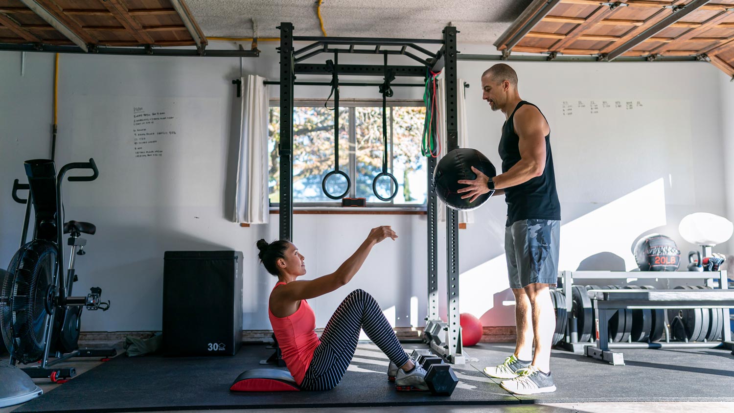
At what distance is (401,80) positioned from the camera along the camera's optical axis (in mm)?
4855

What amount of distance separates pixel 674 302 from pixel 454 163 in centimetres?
227

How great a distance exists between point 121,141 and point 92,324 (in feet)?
5.31

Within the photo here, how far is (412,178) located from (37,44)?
345 centimetres

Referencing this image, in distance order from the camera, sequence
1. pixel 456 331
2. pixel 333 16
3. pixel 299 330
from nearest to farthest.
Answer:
pixel 299 330, pixel 456 331, pixel 333 16

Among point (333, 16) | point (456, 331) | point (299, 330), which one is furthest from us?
point (333, 16)

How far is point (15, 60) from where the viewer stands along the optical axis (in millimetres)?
4676

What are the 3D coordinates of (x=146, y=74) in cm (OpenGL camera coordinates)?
(-200, 120, -475)

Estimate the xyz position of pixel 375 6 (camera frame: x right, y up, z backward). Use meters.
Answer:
(0.07, 1.61, -4.21)

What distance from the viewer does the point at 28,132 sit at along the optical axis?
4633mm

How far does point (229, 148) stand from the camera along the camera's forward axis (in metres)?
4.74

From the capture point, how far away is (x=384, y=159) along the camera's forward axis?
4125 mm

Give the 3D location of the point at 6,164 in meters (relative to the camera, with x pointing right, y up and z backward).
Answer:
(-3.17, 0.37, -4.61)

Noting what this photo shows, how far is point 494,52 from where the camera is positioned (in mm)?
5039

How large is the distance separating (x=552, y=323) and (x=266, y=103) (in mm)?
3129

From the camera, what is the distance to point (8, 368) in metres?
2.72

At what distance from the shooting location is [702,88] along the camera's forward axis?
16.6 ft

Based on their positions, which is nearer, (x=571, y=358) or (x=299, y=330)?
(x=299, y=330)

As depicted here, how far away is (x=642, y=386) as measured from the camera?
2.96m

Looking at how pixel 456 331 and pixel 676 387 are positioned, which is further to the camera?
pixel 456 331

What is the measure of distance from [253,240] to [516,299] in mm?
2512

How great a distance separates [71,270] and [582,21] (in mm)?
4341

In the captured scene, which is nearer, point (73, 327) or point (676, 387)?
point (676, 387)
